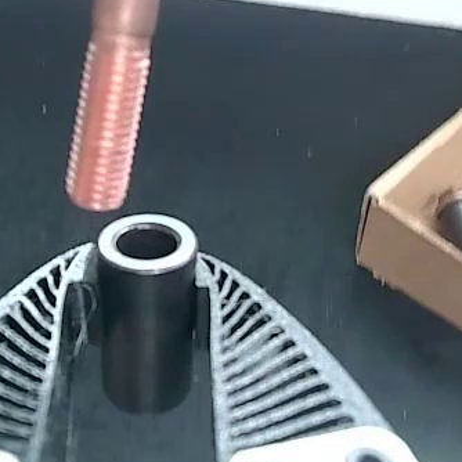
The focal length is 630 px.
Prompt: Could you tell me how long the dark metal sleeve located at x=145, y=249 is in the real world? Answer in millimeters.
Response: ~40 mm

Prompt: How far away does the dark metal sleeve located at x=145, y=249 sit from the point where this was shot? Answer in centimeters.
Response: ~13.1 cm

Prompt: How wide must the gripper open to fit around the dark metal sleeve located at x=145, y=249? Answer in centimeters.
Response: ~1.9 cm

